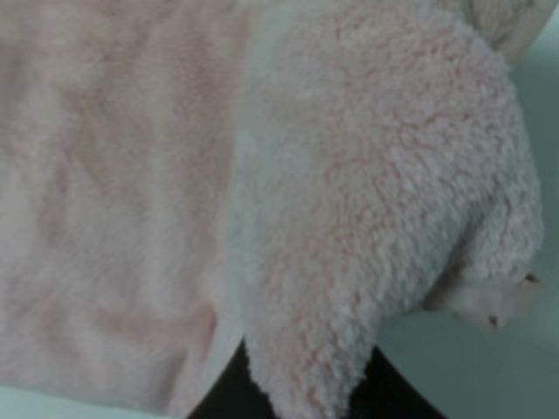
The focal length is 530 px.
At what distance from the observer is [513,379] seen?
23.2 centimetres

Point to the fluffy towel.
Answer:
[367,193]

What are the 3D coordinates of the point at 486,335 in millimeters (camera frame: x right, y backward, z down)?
(88, -229, 53)

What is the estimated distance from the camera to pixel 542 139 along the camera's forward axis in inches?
8.63

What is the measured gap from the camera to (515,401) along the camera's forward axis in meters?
0.23

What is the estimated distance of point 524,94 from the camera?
0.22 metres

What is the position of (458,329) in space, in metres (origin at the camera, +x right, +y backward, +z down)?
(0.076, -0.230, 0.051)

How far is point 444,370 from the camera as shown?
23.2 cm

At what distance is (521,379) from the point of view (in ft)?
0.76

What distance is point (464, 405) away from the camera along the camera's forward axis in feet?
0.76

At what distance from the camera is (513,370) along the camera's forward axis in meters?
0.23
